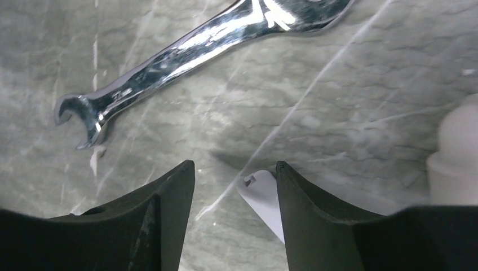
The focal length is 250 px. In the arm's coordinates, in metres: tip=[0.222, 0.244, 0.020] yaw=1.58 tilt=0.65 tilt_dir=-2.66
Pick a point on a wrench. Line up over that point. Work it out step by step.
Wrench: at (254, 19)
Spot straight below the gripper: (240, 157)
Offset right in the image ≈ 0.011 m
Offset up in the image ≈ 0.081 m
Image right, in the arm's axes = (cos(yaw), sin(yaw)) = (cos(1.58), sin(1.58)) = (-0.009, 1.000)
Image up, in the arm's axes = (-sin(yaw), cos(yaw)) = (-1.000, -0.009)
Move = offset right × image right + offset up × image up = 0.011 × (-0.009, 1.000) + 0.081 × (-1.000, -0.009) = (-0.081, 0.010) m
New position = tip + move = (0.222, 0.244) + (-0.081, 0.010) = (0.141, 0.254) m
Distance to move = √((-0.081)² + 0.010²) = 0.082 m
Lined up before moving (within 0.02 m)? 0.082 ≥ 0.02, so no
